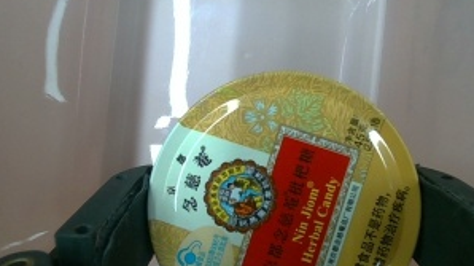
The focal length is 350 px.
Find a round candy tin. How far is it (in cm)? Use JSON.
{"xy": [285, 195], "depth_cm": 8.3}
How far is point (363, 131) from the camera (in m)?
0.082
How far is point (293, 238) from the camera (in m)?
0.084
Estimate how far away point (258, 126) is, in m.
0.082
